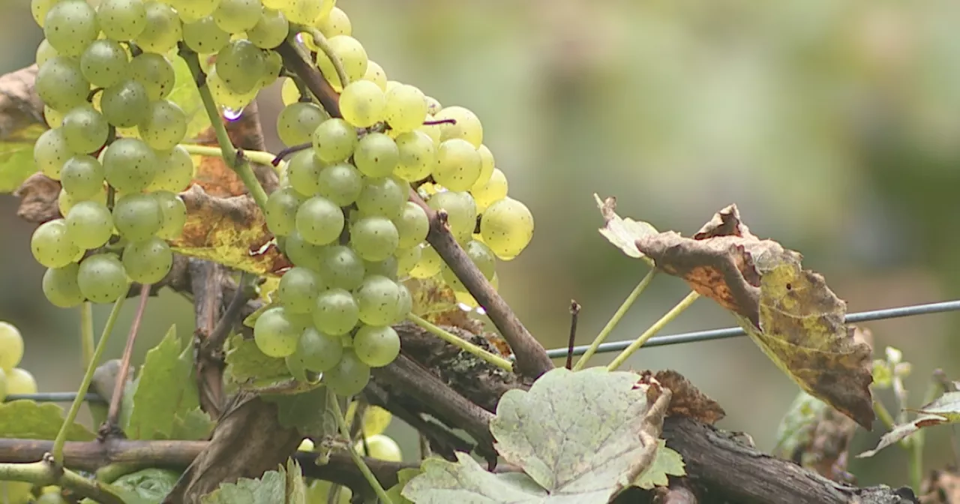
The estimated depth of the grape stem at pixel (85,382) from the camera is 0.359 m.
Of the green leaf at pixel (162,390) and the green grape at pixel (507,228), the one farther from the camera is the green leaf.
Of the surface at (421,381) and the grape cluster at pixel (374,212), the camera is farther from the surface at (421,381).
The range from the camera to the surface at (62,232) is 0.333 m.
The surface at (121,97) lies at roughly 0.330 m from the camera.
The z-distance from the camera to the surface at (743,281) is 0.347 m.
